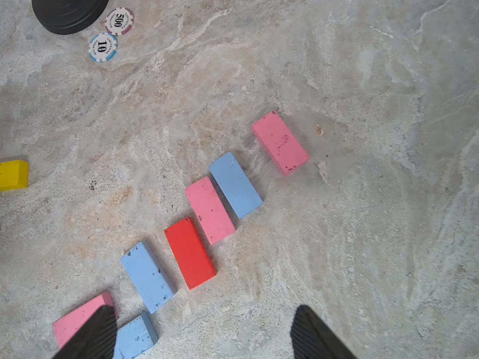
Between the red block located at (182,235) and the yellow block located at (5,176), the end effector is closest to the red block.
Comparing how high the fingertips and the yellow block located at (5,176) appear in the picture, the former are lower.
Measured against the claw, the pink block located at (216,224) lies right.
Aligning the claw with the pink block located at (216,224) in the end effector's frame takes 1.3 cm right and 8.2 cm down.
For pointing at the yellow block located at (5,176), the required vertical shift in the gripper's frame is down.
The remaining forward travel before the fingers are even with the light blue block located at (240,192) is 16.5 cm.
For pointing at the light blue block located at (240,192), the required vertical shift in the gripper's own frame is down.
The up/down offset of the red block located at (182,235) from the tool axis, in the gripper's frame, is 9.4 cm down.
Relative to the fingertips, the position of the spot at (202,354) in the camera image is lower.
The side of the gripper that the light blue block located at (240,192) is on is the right.
